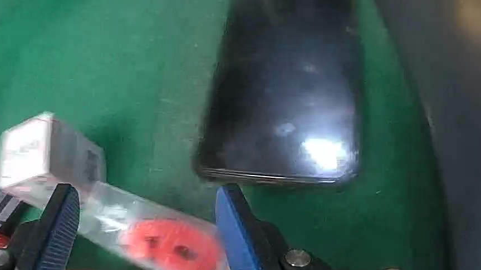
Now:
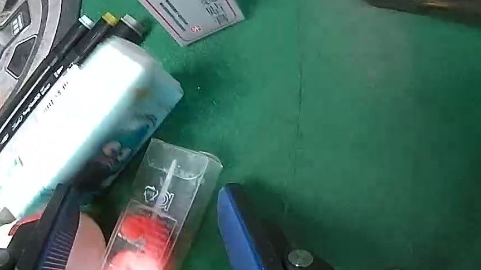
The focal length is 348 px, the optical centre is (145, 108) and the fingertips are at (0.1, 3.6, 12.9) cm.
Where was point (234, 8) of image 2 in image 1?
[92, 187]
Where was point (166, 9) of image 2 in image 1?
[31, 199]
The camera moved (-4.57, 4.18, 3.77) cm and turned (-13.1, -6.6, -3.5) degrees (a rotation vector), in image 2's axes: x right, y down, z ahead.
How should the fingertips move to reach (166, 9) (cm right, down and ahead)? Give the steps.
Same point in image 1: (31, 199)
Lens distortion: too large to triangulate
Depth by eye ≈ 13.7 cm
Right of the camera = (x − centre x) × depth / focal length = (166 − 145) × 13.7 / 348 = 0.8 cm
Down from the camera = (y − centre y) × depth / focal length = (9 − 108) × 13.7 / 348 = -3.9 cm
Offset = (right, down, depth) − fingertips = (0.8, -3.9, 13.7) − (0.1, 3.6, 12.9) = (0.7, -7.5, 0.8) cm
Is that point where the fingertips would close? no
